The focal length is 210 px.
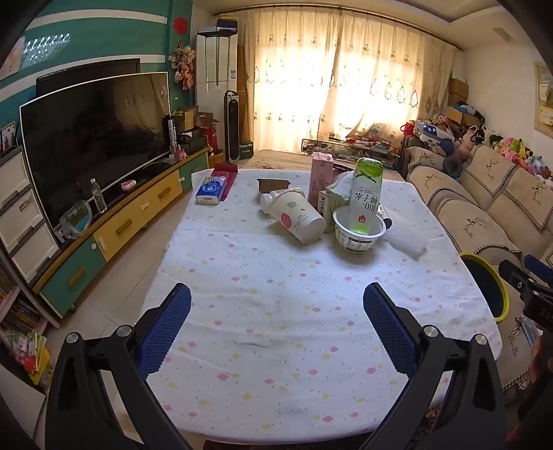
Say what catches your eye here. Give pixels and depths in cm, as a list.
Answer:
- toppled bottle [266,201]: 40.2 cm
- white bowl [353,242]: 31.9 cm
- green-topped carton [366,189]: 31.8 cm

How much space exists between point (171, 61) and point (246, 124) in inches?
53.47

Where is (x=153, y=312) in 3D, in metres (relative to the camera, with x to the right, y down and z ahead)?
(-0.051, 0.036, 0.075)

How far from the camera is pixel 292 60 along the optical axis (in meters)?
2.097

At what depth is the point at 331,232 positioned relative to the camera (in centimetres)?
38.6

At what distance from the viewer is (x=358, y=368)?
190 mm

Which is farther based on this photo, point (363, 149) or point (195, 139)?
point (363, 149)

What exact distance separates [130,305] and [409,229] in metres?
1.339

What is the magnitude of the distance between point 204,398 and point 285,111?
9.668 ft

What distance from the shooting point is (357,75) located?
2036mm

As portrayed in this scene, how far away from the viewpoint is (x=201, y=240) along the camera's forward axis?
356 mm

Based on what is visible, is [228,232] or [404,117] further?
[404,117]

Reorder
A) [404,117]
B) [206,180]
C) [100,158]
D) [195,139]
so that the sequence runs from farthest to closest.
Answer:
[404,117] → [195,139] → [100,158] → [206,180]

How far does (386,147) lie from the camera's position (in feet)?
7.428

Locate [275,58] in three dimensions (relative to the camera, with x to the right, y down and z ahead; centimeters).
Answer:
(1.7, -219.8, 211.2)

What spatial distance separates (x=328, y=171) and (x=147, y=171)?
1.638 metres

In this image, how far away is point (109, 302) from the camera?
94.7 cm

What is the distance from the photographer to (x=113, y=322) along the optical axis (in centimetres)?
85.8
